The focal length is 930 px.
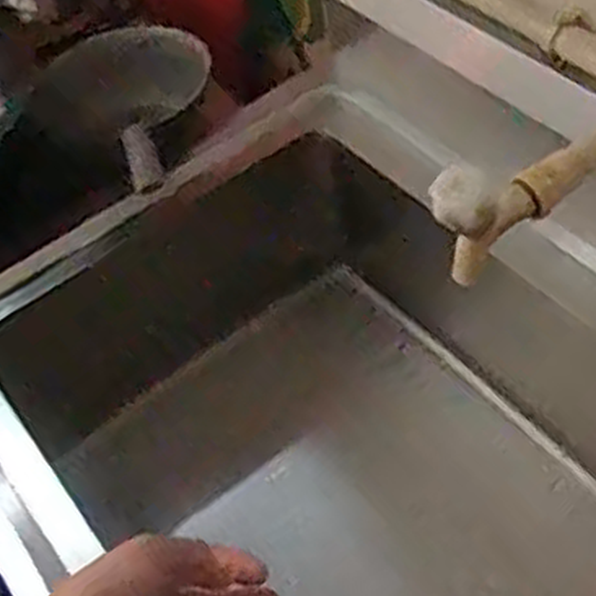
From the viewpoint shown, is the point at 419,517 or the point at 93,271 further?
the point at 419,517

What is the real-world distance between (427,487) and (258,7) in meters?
0.613

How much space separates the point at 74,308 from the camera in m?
0.950

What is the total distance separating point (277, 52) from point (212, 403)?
0.467m

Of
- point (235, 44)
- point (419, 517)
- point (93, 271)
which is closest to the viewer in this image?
point (93, 271)

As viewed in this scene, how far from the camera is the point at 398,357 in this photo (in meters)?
1.063

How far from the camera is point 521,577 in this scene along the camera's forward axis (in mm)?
1009

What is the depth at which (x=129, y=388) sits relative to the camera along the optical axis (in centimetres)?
104.8

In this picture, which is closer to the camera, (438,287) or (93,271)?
(93,271)

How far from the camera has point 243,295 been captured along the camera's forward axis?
1055mm

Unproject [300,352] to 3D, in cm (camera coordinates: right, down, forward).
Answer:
(0.3, 6.3, 109.3)

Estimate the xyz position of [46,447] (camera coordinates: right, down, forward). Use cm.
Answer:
(-27.2, 16.1, 103.5)

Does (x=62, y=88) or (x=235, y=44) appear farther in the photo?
(x=235, y=44)

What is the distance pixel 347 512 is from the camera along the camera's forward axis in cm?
105.8

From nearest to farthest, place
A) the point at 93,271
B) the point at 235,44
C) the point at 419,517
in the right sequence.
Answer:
the point at 93,271 → the point at 419,517 → the point at 235,44

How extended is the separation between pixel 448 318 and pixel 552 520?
249 mm

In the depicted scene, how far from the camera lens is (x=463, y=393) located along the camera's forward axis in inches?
40.82

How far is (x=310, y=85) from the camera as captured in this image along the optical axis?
1.109 m

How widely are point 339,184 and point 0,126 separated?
1.235 ft

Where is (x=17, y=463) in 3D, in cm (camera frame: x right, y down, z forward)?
(-29.8, 17.5, 102.1)

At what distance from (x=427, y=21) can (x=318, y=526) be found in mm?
615

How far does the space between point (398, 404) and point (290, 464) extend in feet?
0.452

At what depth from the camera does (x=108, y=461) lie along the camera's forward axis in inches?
42.19
